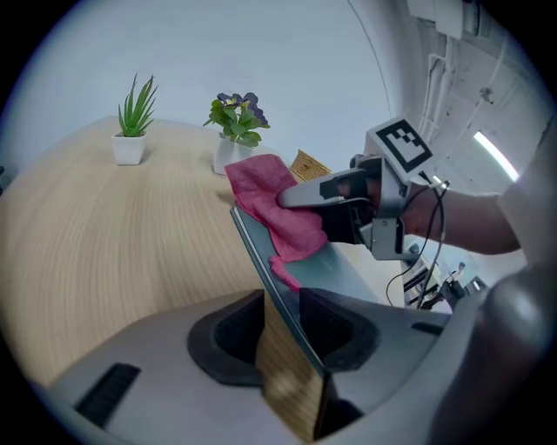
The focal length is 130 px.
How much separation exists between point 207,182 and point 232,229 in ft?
0.352

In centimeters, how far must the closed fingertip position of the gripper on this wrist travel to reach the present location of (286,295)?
1.5

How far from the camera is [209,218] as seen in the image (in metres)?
0.147

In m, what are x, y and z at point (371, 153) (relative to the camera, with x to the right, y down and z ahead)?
(0.106, -0.083, 0.122)

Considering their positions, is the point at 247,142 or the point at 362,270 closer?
the point at 247,142

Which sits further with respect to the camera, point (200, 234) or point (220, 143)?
point (220, 143)

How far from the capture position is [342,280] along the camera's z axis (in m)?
0.145

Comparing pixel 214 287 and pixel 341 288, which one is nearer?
pixel 214 287

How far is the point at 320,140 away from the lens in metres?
1.138

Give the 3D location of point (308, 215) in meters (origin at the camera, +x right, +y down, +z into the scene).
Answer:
(0.038, -0.010, 0.168)

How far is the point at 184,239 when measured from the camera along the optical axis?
0.112 meters

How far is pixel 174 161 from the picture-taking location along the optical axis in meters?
0.194

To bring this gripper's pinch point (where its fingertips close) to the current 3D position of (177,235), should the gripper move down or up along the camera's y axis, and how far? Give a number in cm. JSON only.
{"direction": "up", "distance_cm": 4.2}

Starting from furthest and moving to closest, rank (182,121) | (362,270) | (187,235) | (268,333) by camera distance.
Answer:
(182,121) > (362,270) > (187,235) > (268,333)

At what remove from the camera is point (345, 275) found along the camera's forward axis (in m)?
0.165

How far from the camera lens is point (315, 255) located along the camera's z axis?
0.167 meters

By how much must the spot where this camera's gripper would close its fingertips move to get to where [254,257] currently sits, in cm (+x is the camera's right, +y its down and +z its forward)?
(-3.5, -1.7, 2.5)

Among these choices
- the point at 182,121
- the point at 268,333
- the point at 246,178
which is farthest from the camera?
the point at 182,121

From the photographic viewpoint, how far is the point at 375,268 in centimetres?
28.3

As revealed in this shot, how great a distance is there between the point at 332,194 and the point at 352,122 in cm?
171.1

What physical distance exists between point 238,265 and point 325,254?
0.125 metres

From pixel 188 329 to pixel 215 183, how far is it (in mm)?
216

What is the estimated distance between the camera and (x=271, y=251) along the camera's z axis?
14.4 centimetres

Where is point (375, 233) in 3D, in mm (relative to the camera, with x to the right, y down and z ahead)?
(107, 11, 126)

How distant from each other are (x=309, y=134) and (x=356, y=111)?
2.371ft

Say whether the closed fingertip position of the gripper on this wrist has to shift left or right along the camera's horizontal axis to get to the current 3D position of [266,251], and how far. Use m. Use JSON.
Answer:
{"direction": "left", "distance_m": 0.022}

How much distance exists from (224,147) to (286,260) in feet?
0.677
